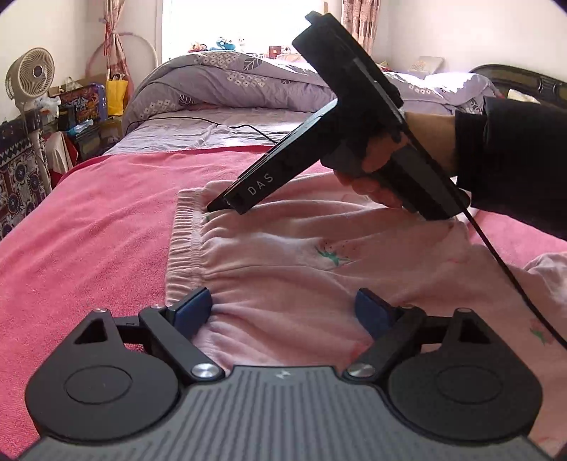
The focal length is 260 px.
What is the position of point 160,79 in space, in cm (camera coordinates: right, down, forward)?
(-46.6, -56.6, 79.3)

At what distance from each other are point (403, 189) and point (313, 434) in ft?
0.536

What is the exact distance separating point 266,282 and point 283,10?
3.297m

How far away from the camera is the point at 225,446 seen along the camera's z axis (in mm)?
38

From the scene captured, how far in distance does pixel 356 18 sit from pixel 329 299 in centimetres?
259.3

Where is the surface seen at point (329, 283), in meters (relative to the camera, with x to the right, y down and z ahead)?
(0.026, 0.031, 0.151)

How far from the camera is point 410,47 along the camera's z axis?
1.827 meters

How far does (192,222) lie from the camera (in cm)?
21.8

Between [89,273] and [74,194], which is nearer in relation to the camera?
[89,273]

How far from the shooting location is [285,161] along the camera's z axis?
0.180 meters

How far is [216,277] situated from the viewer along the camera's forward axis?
0.157 m

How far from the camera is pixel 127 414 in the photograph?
4.1cm

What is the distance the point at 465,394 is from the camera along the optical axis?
1.72 inches

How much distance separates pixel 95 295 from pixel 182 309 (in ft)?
0.259

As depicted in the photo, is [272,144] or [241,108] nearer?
[272,144]

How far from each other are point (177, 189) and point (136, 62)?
2366 mm

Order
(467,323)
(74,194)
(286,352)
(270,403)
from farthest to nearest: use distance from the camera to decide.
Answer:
(74,194)
(286,352)
(467,323)
(270,403)

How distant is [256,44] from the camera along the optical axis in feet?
8.113

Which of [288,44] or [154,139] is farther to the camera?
[288,44]

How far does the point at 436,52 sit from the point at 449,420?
8.130 ft

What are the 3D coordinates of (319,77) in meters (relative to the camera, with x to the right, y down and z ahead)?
(0.132, -0.585, 0.887)

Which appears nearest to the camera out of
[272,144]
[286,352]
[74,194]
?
[286,352]

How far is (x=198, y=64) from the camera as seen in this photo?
0.816m
